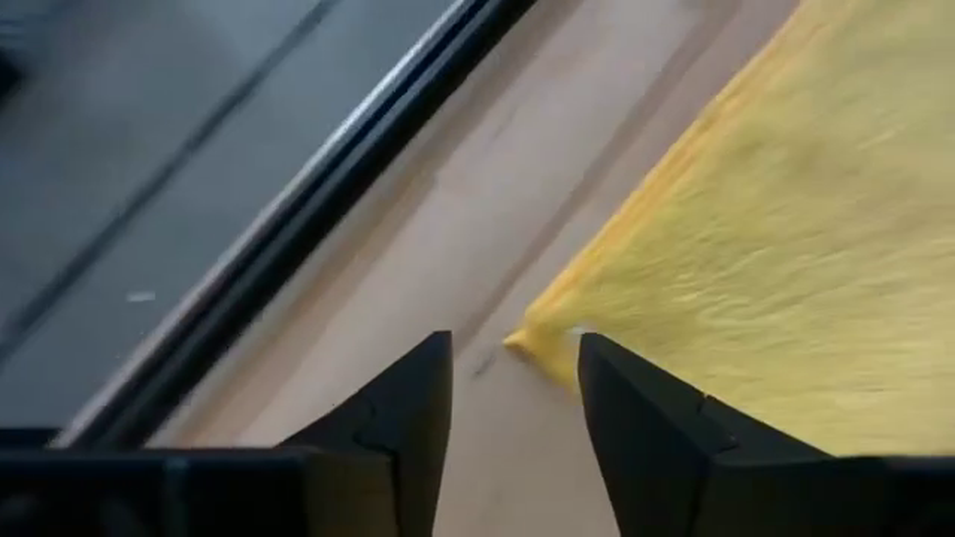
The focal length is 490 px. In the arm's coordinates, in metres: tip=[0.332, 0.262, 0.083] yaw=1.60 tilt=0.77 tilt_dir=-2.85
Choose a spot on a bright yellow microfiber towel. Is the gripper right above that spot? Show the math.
Bright yellow microfiber towel: pixel (764, 273)
Spot straight below the gripper: (564, 404)
Error right in the image ≈ 0.079 m
Error up in the image ≈ 0.045 m
Image right, in the arm's axes = (cos(yaw), sin(yaw)) = (cos(1.60), sin(1.60)) = (-0.029, 1.000)
Image up, in the arm's axes = (-sin(yaw), cos(yaw)) = (-1.000, -0.029)
Move = error right * image right + error up * image up = 0.079 * (-0.029, 1.000) + 0.045 * (-1.000, -0.029) = (-0.047, 0.078) m
Goal = tip + move = (0.332, 0.262) + (-0.047, 0.078) = (0.285, 0.340) m
Length of the move = sqrt((-0.047)^2 + 0.078^2) = 0.091 m
Lined up (within 0.02 m)? 0.091 >= 0.02, so no
